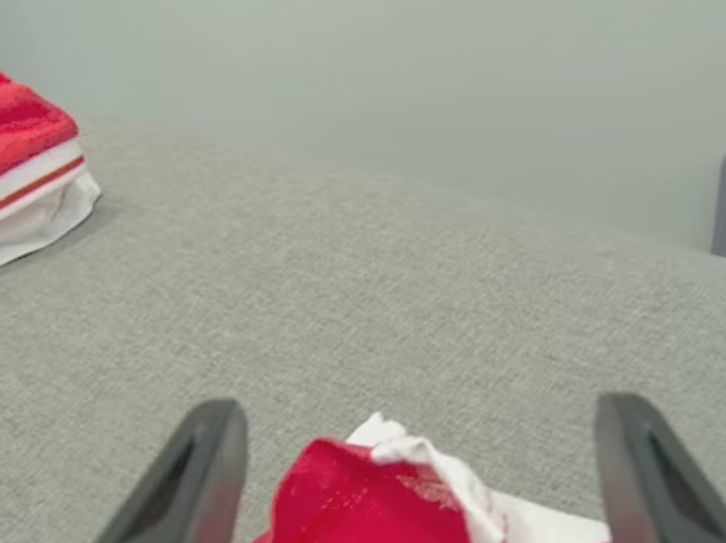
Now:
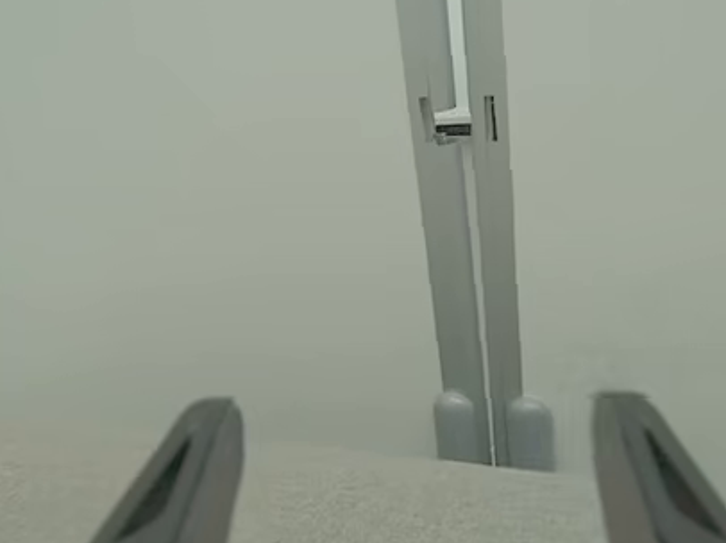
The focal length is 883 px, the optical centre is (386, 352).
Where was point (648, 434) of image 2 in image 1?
on the gripper
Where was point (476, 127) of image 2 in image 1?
out of view
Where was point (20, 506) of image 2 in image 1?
[248, 276]
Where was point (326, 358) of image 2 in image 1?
[598, 83]
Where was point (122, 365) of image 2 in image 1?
[352, 66]
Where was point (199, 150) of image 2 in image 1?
out of view
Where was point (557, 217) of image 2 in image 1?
out of view
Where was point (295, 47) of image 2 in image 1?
out of view
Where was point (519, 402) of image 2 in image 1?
out of view
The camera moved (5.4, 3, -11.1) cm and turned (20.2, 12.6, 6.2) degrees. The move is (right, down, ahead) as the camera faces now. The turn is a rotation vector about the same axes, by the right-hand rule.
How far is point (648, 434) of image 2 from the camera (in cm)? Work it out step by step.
Match in image 1: it moves with the camera, so can't triangulate
Depth by eye: about 9.9 cm
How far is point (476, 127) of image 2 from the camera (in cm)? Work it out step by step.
Match in image 1: out of view, so can't triangulate
Depth by eye: about 69.9 cm
